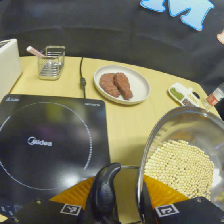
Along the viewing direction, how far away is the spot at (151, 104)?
45.5 cm

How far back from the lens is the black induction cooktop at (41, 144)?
22.0 cm

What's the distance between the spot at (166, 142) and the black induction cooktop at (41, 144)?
24.0 cm

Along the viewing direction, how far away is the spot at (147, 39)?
50.2 cm

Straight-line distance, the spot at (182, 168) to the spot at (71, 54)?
64.2 cm

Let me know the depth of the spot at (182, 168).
17.6 cm

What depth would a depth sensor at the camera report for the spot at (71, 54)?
53.6 cm

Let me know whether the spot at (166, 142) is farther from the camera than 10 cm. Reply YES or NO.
YES

